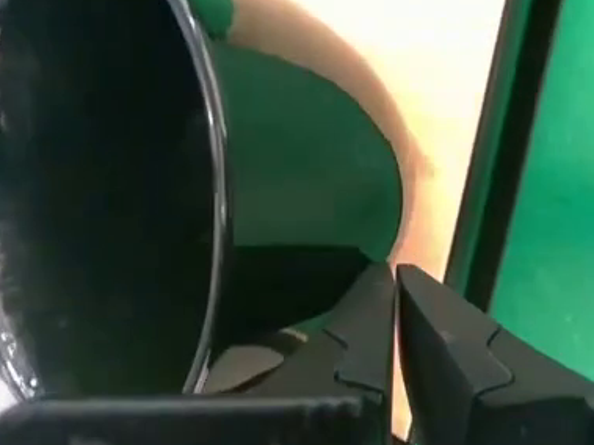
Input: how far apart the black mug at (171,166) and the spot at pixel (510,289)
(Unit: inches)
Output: Roughly 5.0 inches
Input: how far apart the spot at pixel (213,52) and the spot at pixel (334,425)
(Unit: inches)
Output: Roughly 2.8 inches
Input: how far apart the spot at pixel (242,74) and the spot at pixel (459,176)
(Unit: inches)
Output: Roughly 2.9 inches
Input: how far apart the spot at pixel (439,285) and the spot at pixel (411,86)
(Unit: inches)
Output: Roughly 3.0 inches
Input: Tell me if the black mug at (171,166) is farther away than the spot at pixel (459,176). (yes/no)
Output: Yes
